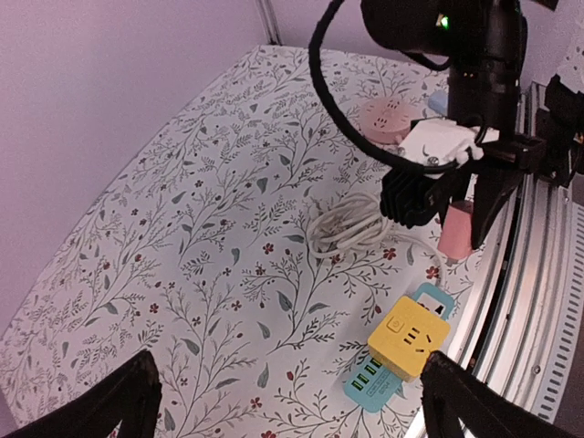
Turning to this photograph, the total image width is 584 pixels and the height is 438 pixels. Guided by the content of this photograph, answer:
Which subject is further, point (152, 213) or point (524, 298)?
point (152, 213)

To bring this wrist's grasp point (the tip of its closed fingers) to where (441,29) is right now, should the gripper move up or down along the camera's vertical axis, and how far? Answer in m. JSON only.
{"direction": "up", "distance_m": 0.150}

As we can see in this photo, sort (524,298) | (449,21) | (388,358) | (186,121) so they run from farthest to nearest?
(186,121), (524,298), (388,358), (449,21)

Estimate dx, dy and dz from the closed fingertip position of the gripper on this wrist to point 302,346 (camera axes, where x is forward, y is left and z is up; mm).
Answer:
(262, -16, -107)

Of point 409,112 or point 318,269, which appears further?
point 409,112

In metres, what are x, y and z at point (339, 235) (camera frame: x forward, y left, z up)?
(0.396, -0.065, -0.028)

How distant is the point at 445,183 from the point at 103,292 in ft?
1.74

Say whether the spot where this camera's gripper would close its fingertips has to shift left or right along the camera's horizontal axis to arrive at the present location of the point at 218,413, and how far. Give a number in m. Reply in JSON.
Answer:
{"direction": "left", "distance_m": 0.088}

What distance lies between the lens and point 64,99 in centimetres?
46.3

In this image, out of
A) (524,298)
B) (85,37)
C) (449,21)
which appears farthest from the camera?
(85,37)

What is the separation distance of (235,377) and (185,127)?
53.8 centimetres

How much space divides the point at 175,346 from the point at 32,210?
41.3 cm

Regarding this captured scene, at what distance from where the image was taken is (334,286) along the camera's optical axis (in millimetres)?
389

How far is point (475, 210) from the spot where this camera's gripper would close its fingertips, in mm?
193

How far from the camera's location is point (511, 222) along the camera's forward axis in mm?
379

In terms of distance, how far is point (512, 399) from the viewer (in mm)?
253

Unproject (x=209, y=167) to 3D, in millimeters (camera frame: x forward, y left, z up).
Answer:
(568, 150, 88)

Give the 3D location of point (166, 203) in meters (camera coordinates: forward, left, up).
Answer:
(0.541, 0.225, 0.019)

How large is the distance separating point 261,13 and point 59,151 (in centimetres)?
66.9

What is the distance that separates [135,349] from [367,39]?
853mm

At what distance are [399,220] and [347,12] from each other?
731mm

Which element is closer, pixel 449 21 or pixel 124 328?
pixel 449 21

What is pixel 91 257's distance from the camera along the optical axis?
0.51 metres

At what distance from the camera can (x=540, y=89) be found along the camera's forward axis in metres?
0.51

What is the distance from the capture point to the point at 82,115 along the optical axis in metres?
0.51

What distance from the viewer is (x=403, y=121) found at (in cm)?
48.7

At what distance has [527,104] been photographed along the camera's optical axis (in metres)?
0.50
